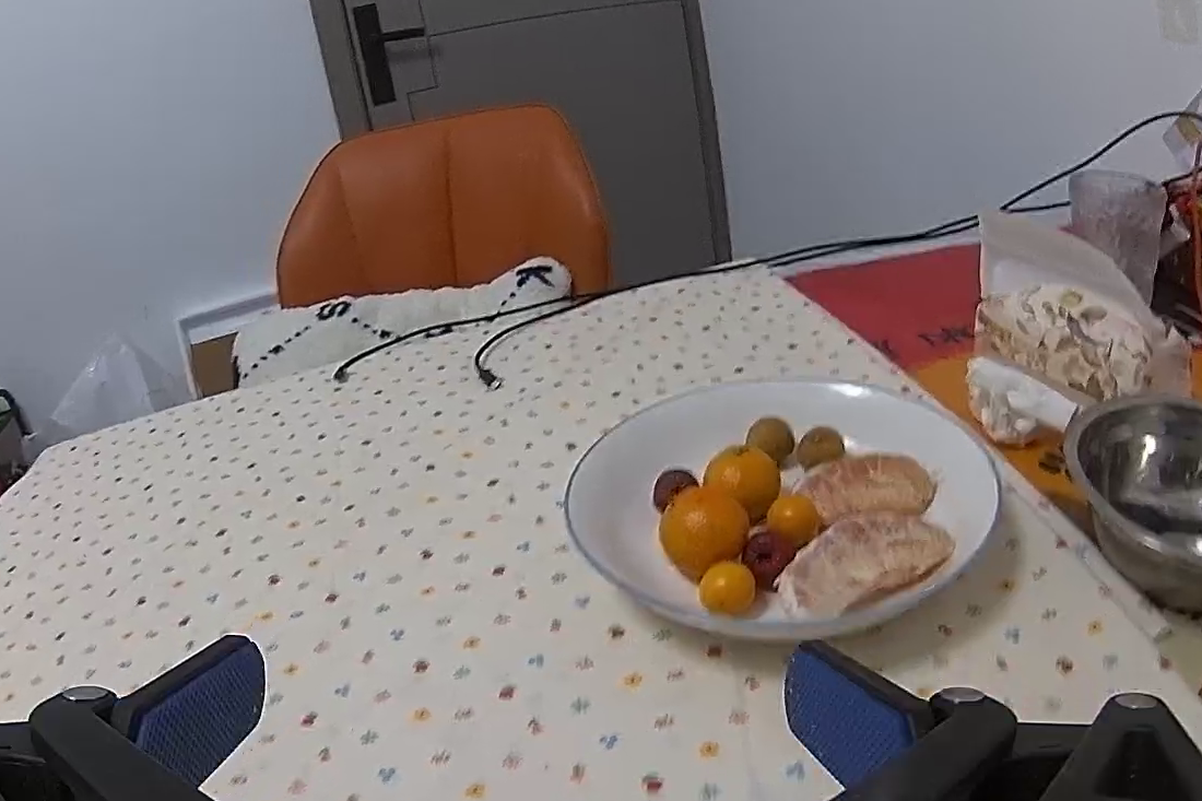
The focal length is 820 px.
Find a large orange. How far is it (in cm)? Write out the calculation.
Location: (706, 528)
Edge pixels: (672, 561), (734, 499)
Size in the image = √((734 − 672)² + (561 − 499)²) = 88 px
Real size ≈ 3.9 cm
Depth = focal length × real size / size in the image = 820 × 3.9 / 88 = 36.3 cm
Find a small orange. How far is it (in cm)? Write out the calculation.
Location: (749, 473)
Edge pixels: (717, 456), (775, 498)
Size in the image = √((775 − 717)² + (498 − 456)²) = 72 px
Real size ≈ 3.6 cm
Depth = focal length × real size / size in the image = 820 × 3.6 / 72 = 41.0 cm
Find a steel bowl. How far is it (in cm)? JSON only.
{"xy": [1186, 463], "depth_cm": 32.2}
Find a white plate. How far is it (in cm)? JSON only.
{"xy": [609, 508], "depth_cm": 40.4}
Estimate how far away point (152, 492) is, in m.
0.57
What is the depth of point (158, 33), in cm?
156.5
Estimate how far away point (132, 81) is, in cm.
160.0
